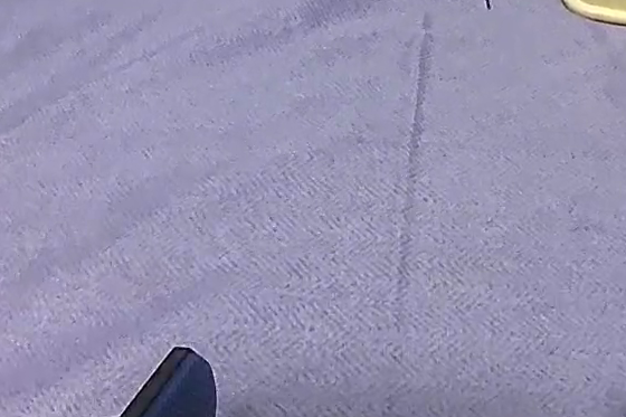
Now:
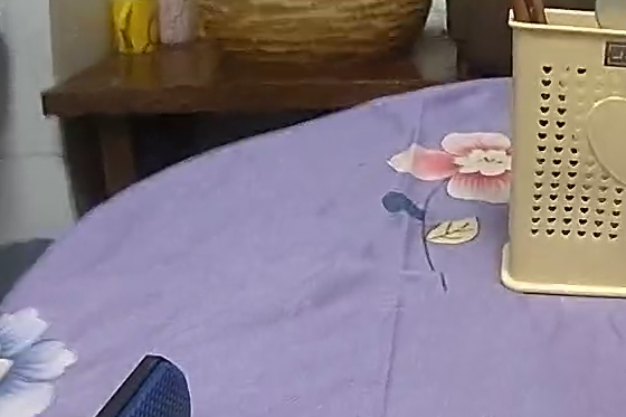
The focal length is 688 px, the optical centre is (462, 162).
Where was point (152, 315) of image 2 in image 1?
[93, 44]
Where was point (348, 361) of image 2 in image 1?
[356, 108]
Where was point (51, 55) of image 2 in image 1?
out of view
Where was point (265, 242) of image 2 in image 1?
out of view
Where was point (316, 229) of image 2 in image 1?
out of view
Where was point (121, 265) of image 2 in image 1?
out of view
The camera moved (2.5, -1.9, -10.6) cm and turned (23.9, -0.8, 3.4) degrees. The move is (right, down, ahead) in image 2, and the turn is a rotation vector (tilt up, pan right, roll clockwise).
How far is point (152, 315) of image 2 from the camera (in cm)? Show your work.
Match in image 1: (93, 44)
Lens distortion: too large to triangulate
Depth by eye ≈ 34.2 cm
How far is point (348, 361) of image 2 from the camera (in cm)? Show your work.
Match in image 1: (356, 108)
Lens distortion: too large to triangulate
Depth by eye ≈ 32.1 cm
